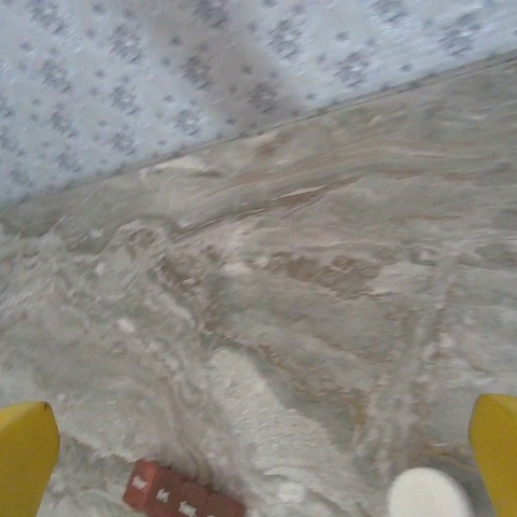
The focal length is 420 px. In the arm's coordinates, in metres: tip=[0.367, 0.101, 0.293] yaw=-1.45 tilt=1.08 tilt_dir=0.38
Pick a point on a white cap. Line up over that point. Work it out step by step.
White cap: pixel (423, 492)
Where the gripper would land: (409, 484)
Gap right in the image ≈ 0.007 m
Gap up in the image ≈ -0.005 m
Image right, in the arm's axes = (cos(yaw), sin(yaw)) = (cos(-1.45), sin(-1.45)) = (0.121, -0.993)
Image up, in the arm's axes = (-sin(yaw), cos(yaw)) = (0.993, 0.121)
Move = gap right × image right + gap up × image up = 0.007 × (0.121, -0.993) + (-0.005) × (0.993, 0.121) = (-0.004, -0.008) m
Target = tip + move = (0.367, 0.101) + (-0.004, -0.008) = (0.363, 0.093) m
Length of the move = √((-0.004)² + (-0.008)²) = 0.009 m
Already lined up (within 0.02 m)? 0.009 < 0.02, so yes
